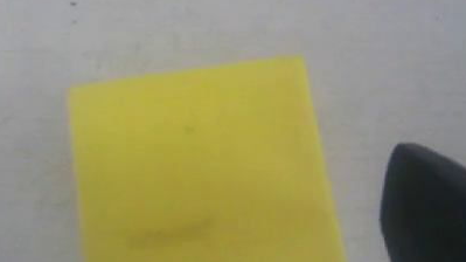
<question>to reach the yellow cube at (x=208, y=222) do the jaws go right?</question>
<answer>Yep</answer>
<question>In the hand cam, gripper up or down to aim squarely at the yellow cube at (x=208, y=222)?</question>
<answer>Nudge it down.</answer>
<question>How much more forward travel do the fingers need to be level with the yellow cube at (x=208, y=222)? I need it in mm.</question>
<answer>It's 14 millimetres.</answer>
